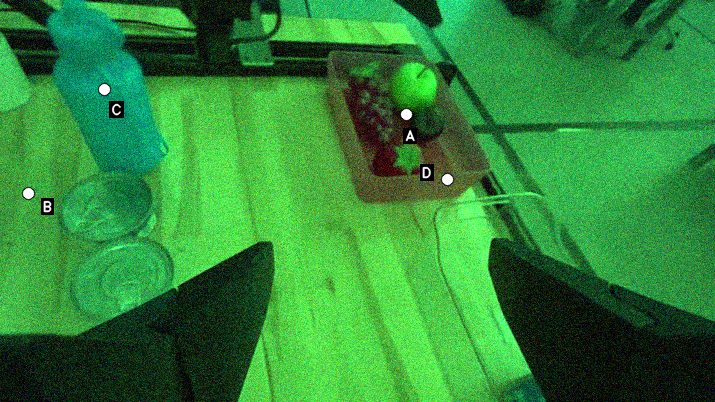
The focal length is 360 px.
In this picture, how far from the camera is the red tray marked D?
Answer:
47.7 cm
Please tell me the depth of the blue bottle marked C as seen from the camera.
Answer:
33.2 cm
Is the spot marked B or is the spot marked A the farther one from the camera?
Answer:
The spot marked A
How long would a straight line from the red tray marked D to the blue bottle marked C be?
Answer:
38.8 cm
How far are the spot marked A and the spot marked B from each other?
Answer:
50.5 cm
